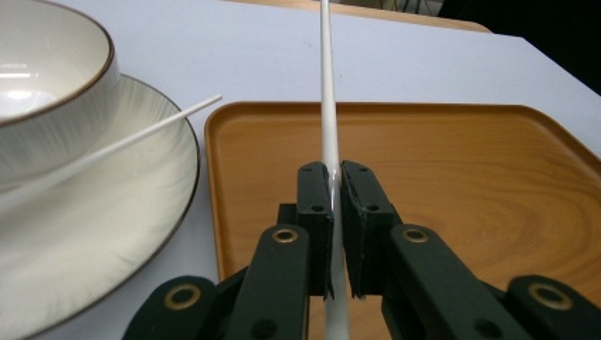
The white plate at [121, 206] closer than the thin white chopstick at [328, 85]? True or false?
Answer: false
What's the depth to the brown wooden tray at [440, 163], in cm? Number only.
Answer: 26.5
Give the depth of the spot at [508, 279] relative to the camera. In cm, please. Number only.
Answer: 20.1
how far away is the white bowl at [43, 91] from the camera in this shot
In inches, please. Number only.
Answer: 7.2
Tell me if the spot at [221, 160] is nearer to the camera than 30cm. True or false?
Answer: true
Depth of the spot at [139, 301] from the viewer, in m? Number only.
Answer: 0.149
